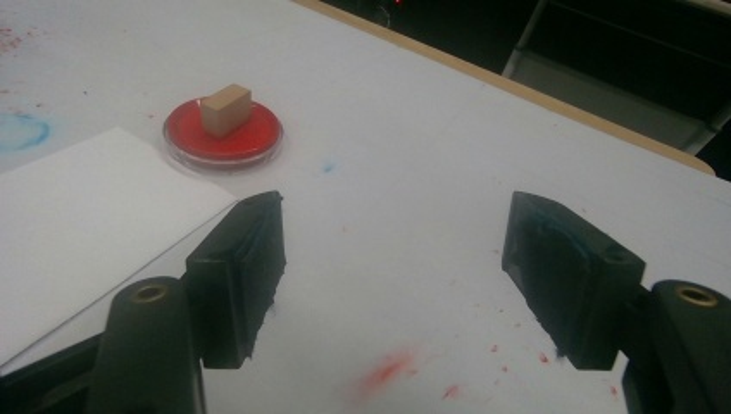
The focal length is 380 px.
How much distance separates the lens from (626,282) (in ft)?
0.23

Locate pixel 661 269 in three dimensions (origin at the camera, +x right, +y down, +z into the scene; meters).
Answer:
(0.218, 0.045, 0.272)

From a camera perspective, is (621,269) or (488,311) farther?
(488,311)

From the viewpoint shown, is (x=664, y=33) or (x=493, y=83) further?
(x=664, y=33)

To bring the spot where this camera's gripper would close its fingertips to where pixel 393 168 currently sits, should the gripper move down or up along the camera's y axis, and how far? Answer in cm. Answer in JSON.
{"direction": "up", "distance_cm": 3.9}

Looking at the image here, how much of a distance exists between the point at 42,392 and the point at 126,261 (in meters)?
0.15

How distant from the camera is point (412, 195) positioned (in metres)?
0.27

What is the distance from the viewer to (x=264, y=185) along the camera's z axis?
250mm

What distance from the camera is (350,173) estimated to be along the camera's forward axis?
27.6 centimetres

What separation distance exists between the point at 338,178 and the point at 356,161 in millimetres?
26

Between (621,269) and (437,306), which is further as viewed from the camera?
(437,306)

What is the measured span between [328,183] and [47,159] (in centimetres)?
17.5

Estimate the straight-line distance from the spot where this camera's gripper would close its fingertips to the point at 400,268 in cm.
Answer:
11.4

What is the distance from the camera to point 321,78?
37.3cm

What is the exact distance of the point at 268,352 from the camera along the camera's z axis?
0.17 m

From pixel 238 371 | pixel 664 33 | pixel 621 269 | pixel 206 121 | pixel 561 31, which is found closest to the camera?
pixel 621 269

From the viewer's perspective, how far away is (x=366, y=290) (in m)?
0.21

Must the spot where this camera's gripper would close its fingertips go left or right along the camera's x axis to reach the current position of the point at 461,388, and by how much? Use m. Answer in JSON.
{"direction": "right", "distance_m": 0.037}

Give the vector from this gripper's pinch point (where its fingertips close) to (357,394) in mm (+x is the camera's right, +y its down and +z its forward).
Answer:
(-12, 75, 54)

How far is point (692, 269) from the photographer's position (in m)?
0.28

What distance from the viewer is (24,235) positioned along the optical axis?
19.0cm

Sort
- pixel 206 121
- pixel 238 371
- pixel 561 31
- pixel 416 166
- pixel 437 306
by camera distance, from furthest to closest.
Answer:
pixel 561 31, pixel 416 166, pixel 206 121, pixel 437 306, pixel 238 371

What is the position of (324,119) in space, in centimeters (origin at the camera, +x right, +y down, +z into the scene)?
(-3.3, -7.5, 32.0)

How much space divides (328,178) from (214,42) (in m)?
0.23

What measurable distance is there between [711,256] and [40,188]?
47.1 centimetres

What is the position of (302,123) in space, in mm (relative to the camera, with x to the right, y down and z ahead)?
(-51, -70, 311)

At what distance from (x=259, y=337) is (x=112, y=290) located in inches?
2.91
